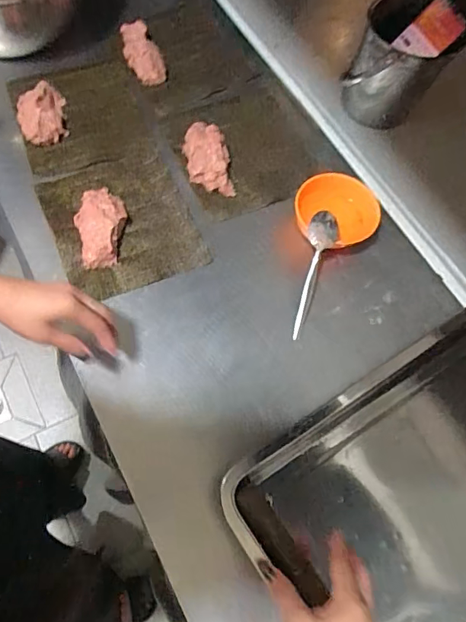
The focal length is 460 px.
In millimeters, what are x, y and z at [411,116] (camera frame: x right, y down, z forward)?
(259, -294, 766)

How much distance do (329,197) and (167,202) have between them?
0.217 meters

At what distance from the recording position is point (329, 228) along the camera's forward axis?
62.0 cm

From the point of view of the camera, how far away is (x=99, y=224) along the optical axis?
0.588 metres

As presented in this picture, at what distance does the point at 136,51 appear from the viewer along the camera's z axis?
0.745m

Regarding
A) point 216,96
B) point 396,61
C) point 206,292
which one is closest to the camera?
point 206,292

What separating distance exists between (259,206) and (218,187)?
6.5cm

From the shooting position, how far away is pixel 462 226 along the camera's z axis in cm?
82.6

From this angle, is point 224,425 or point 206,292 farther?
point 206,292

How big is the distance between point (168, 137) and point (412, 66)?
1.116ft

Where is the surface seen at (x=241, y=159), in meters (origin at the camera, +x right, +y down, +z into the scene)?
(0.007, -0.221, 0.694)

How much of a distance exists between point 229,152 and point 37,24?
1.169ft

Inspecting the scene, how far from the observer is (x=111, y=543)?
3.774 feet

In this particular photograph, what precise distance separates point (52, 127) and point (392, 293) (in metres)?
0.536

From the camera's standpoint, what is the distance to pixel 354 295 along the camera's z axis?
2.127 ft

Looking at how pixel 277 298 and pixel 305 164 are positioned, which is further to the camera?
pixel 305 164

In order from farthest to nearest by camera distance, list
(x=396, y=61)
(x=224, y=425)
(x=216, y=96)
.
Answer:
(x=216, y=96) > (x=396, y=61) > (x=224, y=425)

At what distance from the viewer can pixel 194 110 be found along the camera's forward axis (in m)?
0.723

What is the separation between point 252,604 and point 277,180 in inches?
21.04

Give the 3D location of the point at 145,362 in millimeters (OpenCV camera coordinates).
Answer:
(-110, 63, 555)

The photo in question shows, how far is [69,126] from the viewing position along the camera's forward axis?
2.225 feet

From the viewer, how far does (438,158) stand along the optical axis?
79.4 centimetres
